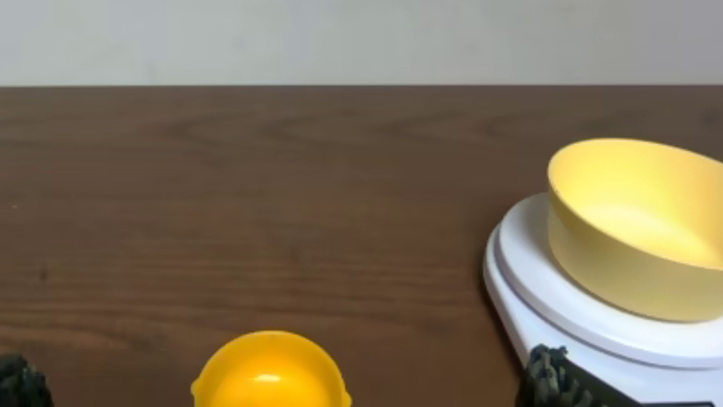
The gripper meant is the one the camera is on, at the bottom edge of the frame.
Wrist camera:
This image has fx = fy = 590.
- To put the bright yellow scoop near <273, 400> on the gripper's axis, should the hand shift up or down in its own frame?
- Down
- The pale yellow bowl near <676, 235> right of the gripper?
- Yes
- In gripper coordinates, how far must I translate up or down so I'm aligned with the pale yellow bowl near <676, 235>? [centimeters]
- 10.4 centimeters down
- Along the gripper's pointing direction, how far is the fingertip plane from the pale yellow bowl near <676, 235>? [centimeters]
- About 22.2 centimeters
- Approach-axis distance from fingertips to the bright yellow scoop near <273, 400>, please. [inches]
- About 5.1 inches
